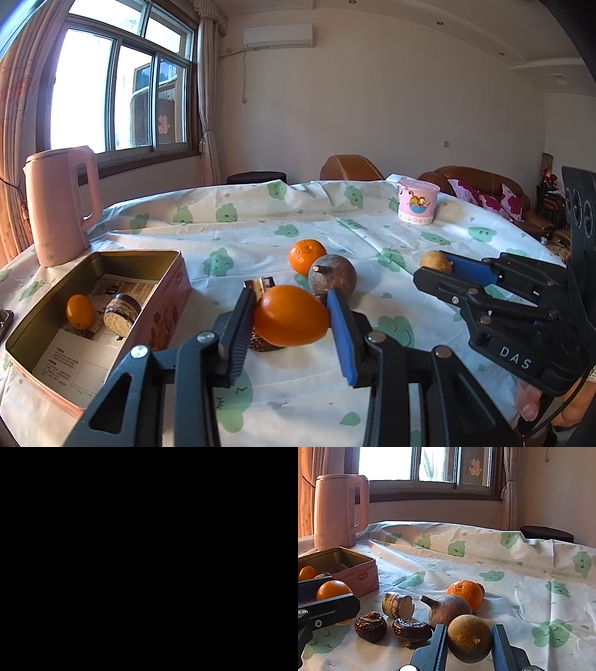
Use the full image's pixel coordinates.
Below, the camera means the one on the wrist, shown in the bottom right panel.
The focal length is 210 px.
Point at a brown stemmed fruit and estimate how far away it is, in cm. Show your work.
Location: (448, 609)
Edges: (429, 611), (471, 610)
Size in pixels = √((471 - 429)² + (611 - 610)²) = 42 px
True size ≈ 4.2 cm
Depth = focal length × true size / size in pixels = 210 × 4.2 / 42 = 21.0 cm
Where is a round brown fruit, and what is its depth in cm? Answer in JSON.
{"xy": [470, 638], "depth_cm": 10.5}
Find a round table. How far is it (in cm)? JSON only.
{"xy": [584, 648], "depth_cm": 20.3}
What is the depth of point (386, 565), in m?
0.411
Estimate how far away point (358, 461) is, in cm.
108.0
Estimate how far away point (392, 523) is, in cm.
57.7
